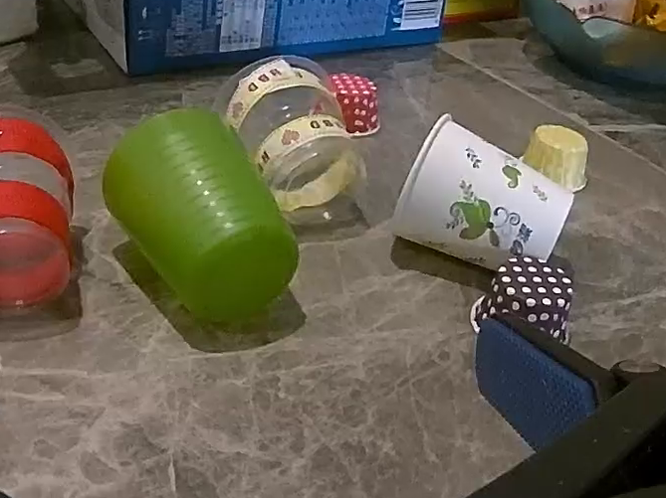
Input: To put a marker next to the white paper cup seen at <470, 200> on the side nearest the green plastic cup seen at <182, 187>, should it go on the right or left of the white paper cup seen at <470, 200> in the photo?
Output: Left.
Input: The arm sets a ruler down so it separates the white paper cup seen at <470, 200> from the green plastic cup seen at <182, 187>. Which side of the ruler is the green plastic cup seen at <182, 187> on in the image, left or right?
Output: Left.
